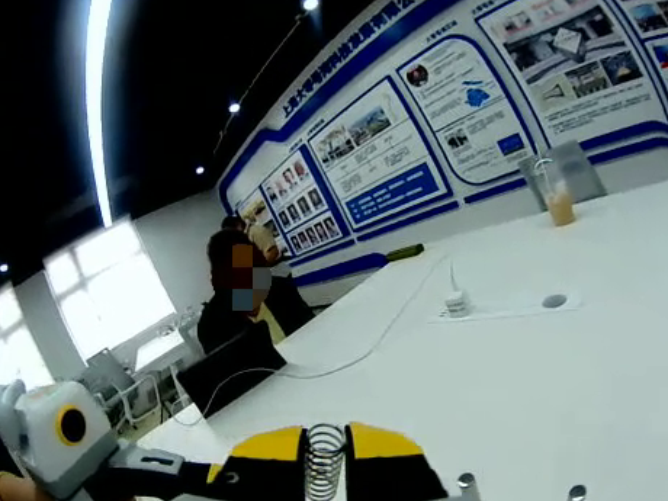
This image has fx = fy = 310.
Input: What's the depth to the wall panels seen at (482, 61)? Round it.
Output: 1.6m
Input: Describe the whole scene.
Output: A tilted view shows a large white table in a room with a dark ceiling, strip lighting and bright windows on the left. A person with a pixelated face sits at the table by a dark laptop, and another person stands farther back near a wall of blue-and-white display boards. Yellow and black gripper parts with a spring between them show at the bottom edge.
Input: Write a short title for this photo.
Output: Gripper's view of a display room
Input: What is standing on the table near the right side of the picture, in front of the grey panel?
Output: It is a clear cup with a straw, partly filled with a light brown drink.
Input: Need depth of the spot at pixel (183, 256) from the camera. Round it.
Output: 4.5m
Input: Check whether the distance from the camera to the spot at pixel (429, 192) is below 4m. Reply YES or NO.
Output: YES
